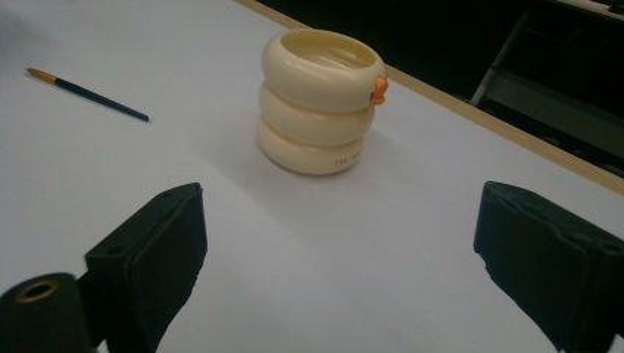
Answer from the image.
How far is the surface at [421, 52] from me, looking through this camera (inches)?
79.9 in
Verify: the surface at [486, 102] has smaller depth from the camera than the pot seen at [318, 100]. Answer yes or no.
No
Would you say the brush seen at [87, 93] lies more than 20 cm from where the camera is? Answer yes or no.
Yes
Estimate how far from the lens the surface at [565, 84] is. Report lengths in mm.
1539 mm
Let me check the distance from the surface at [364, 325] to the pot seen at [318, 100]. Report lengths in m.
0.155 m
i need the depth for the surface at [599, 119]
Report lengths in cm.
143.4 cm
